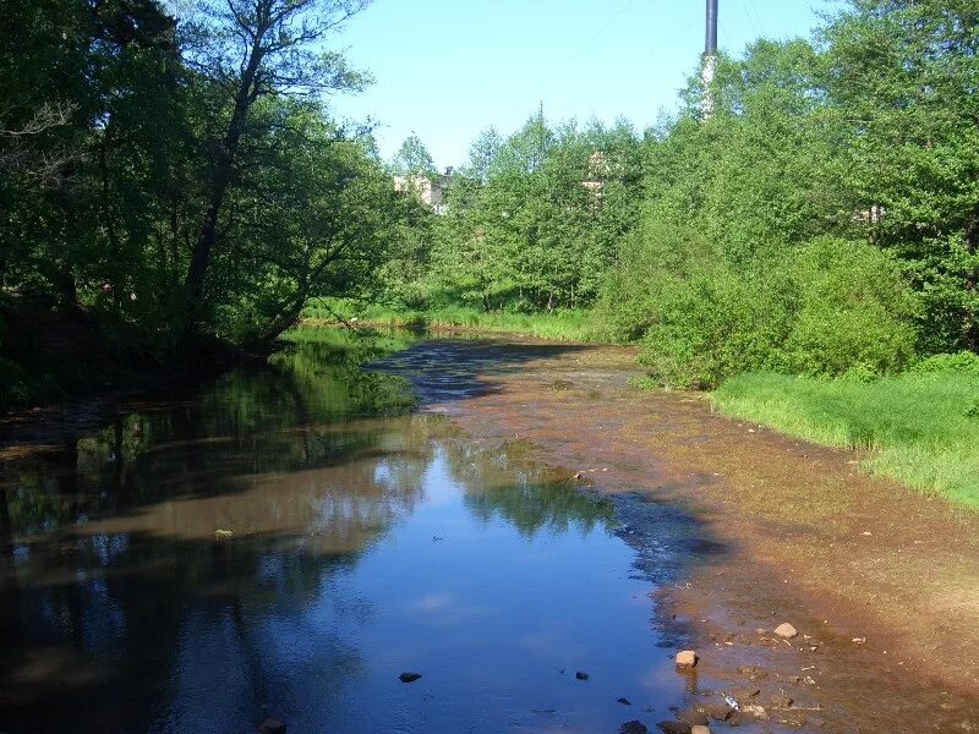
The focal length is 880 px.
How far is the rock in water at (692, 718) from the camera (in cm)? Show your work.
Opposite edges: (677, 717), (707, 718)
Physical size ≈ 25.0 cm
Apparent size = √((707 − 677)² + (718 − 717)²) = 30 px
Depth = focal length × physical size ÷ apparent size = 880 × 25.0 ÷ 30 = 733.3 cm
